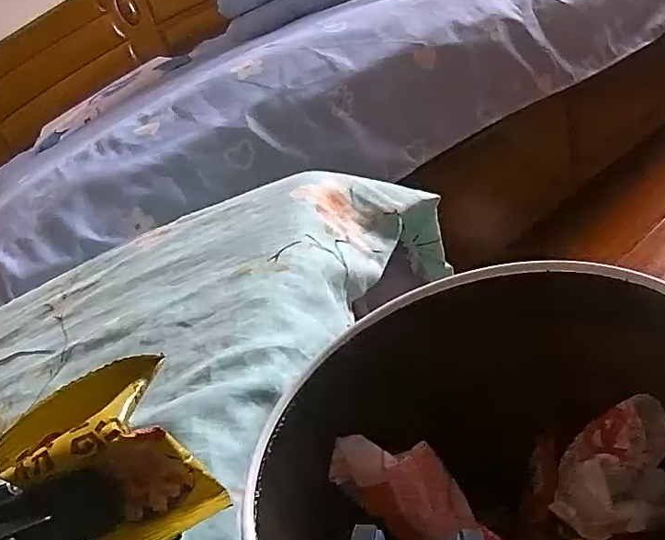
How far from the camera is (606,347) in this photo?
239 mm

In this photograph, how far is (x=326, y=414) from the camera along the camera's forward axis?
0.813 feet

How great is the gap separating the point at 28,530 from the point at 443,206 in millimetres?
818

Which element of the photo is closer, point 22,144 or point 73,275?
point 73,275

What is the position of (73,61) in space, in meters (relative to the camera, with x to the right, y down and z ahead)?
(-1.151, -0.976, 2.222)

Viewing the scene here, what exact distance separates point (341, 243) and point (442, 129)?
511mm

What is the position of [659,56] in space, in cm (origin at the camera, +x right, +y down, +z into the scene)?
(70.7, -53.3, 108.1)

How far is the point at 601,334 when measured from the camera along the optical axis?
0.785 ft

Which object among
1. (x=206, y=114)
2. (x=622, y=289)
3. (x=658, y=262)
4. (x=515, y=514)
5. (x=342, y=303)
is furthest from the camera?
(x=658, y=262)

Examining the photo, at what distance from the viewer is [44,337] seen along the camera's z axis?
0.388 metres

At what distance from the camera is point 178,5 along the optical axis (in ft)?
7.876

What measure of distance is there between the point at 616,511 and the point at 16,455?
9.20 inches

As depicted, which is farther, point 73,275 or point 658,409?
point 73,275

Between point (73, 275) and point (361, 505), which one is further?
point (73, 275)

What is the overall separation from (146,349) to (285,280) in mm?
84

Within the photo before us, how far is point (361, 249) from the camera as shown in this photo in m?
0.381

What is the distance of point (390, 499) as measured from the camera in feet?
0.772

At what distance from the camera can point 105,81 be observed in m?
2.305

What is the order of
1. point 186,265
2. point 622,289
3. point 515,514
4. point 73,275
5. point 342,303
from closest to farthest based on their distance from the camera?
1. point 622,289
2. point 515,514
3. point 342,303
4. point 186,265
5. point 73,275

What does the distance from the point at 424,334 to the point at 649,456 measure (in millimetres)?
122

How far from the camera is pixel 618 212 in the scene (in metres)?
1.045

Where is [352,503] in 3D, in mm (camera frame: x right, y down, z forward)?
(8, 107, 245)

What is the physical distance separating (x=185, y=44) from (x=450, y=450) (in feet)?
8.496
